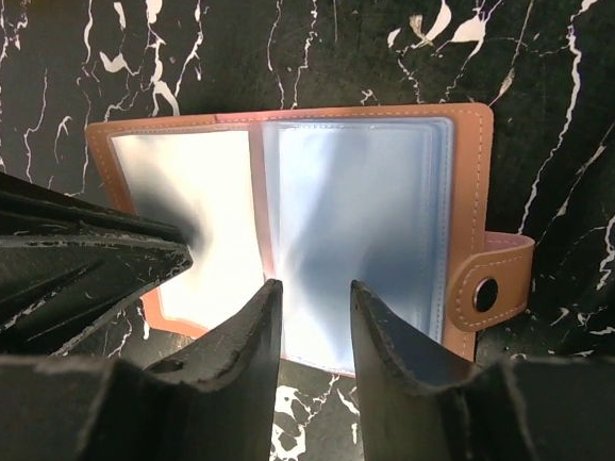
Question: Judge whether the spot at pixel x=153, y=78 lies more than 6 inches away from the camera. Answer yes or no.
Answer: Yes

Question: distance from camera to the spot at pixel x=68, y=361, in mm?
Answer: 37 millimeters

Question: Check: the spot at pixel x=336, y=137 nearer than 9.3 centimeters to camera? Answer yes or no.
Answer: No

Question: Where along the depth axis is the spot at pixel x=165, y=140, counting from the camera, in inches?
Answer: 6.6 inches

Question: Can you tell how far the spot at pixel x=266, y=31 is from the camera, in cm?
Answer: 15.7 centimeters

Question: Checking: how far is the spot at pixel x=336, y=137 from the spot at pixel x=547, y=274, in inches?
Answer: 3.3 inches

